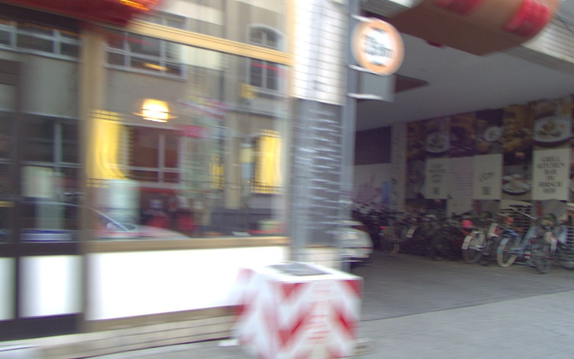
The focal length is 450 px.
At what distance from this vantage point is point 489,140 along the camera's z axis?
12905 millimetres

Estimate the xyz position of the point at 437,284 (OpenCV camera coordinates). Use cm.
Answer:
(248, 169, 756)

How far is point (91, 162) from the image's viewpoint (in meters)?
3.83

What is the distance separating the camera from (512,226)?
10.6m

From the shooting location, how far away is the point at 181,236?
4.24 metres

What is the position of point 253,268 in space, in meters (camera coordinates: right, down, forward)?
(-0.32, 0.81, 4.25)

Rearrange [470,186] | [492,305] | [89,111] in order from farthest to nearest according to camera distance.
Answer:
1. [470,186]
2. [492,305]
3. [89,111]

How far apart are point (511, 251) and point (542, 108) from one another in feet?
11.9

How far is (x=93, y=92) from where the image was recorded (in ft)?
13.3

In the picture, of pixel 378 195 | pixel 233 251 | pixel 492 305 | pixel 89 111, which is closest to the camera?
pixel 89 111

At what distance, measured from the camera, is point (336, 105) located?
5204mm

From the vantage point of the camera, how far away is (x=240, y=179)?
7.28 m

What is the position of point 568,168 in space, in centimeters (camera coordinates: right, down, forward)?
(667, -23, 1116)

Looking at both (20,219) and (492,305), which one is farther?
(492,305)

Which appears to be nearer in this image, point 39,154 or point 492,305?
point 39,154

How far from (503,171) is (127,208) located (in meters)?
11.1

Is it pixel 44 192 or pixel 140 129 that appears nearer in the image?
pixel 44 192

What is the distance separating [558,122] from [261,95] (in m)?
9.24

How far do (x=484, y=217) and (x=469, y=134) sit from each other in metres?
2.33

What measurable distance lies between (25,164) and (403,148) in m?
13.3

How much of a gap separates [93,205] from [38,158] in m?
1.25

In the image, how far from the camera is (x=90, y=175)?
3.81 metres

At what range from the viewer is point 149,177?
8.61m
